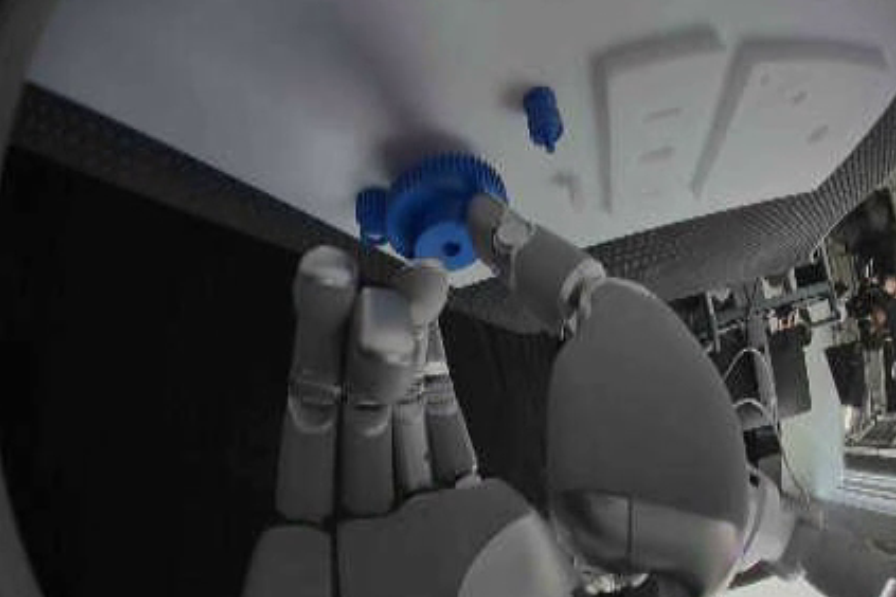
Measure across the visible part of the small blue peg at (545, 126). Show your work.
True span ≈ 2.3 cm
Edge pixels: (535, 85), (551, 151)
Span in pixels = √((551 − 535)² + (151 − 85)²) = 68 px
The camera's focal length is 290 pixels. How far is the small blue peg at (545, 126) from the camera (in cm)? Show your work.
Distance from the camera = focal length × true span / span in pixels = 290 × 2.3 / 68 = 9.8 cm
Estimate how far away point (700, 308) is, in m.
1.139
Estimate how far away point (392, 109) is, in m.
0.099
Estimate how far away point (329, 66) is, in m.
0.075
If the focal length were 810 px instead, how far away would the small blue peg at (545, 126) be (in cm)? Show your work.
Distance from the camera = focal length × true span / span in pixels = 810 × 2.3 / 68 = 27.4 cm
